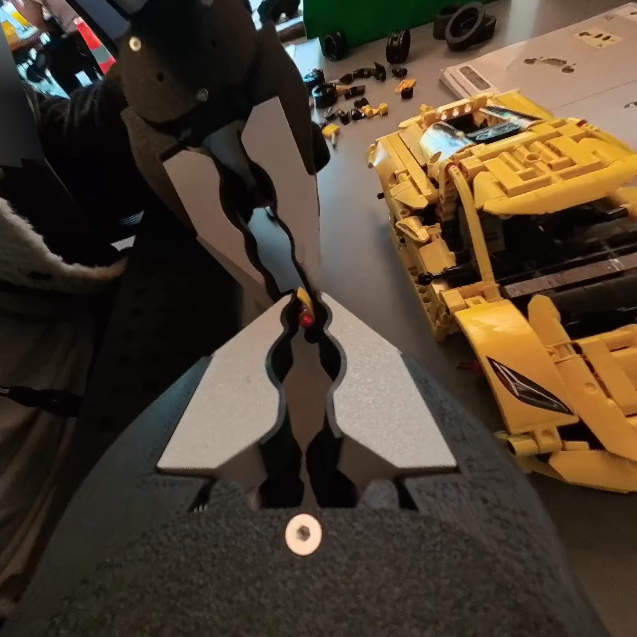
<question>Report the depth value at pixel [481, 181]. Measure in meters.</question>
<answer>0.154 meters</answer>
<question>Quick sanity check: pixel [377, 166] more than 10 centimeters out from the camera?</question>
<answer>yes</answer>
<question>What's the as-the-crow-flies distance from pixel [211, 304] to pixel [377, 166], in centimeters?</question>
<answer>16.1 centimeters</answer>
